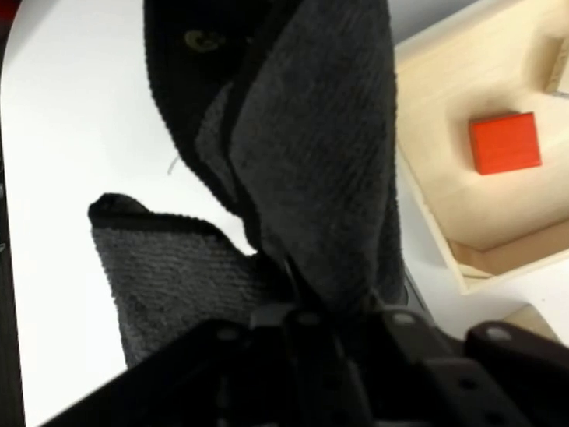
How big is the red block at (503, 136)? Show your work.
Actual size: about 3.0 cm
Opposite edges: (500, 116), (509, 171)
Size in pixels = sqrt((509 - 500)^2 + (171 - 116)^2) = 56 px
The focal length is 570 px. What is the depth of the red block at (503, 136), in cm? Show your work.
Distance = focal length * actual size / size in pixels = 570 * 3.0 / 56 = 30.5 cm
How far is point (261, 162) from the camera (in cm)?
13.3
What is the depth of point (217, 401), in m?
0.120
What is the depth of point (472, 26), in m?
0.323
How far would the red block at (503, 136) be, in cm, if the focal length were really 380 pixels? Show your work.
Distance = focal length * actual size / size in pixels = 380 * 3.0 / 56 = 20.4 cm
